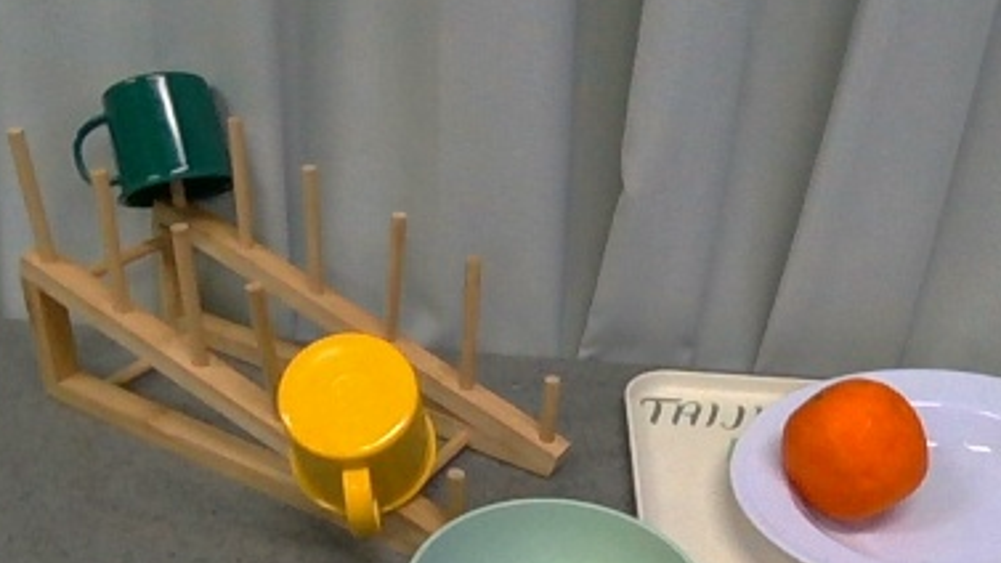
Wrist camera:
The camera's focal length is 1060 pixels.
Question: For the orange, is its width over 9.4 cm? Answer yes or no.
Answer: no

